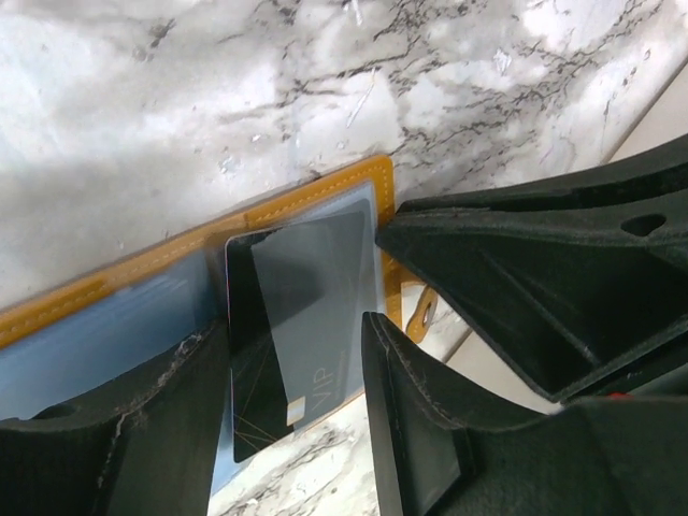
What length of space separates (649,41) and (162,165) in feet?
0.836

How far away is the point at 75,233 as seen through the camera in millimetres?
113

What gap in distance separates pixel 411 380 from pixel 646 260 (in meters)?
0.076

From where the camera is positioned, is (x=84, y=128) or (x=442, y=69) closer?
(x=84, y=128)

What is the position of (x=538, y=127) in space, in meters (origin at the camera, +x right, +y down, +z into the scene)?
(0.088, -0.059, 0.216)

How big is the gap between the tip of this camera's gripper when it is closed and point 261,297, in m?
0.014

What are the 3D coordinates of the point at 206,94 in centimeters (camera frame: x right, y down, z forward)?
(-3.6, -4.2, 11.9)

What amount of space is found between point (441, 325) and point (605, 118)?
0.140 metres

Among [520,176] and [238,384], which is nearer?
[238,384]

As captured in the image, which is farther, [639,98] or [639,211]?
[639,98]

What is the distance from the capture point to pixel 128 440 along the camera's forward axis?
0.063 meters

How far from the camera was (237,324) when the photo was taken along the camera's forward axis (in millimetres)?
145

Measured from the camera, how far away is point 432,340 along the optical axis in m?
0.237

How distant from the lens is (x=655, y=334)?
12.4 centimetres

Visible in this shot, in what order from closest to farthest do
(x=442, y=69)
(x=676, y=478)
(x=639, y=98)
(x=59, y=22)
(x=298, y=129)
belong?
(x=676, y=478) → (x=59, y=22) → (x=298, y=129) → (x=442, y=69) → (x=639, y=98)

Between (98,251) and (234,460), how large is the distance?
96 millimetres

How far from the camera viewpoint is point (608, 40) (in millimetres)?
222

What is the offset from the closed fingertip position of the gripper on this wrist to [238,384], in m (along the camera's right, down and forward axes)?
(-0.021, 0.022, 0.005)

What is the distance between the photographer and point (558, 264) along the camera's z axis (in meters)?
0.135

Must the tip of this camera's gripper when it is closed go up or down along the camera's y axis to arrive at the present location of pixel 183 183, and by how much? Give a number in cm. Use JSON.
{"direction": "up", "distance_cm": 4.1}

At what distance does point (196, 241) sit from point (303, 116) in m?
0.049

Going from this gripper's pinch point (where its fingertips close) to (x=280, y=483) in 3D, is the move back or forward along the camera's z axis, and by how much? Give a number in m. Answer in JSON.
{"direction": "forward", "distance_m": 0.061}

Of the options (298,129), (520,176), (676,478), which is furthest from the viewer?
(520,176)

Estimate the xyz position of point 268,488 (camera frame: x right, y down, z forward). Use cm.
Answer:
(-3.4, 10.4, 20.6)

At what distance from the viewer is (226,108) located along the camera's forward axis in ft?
0.406

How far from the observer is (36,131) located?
0.325ft

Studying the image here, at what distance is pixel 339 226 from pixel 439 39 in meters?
0.072
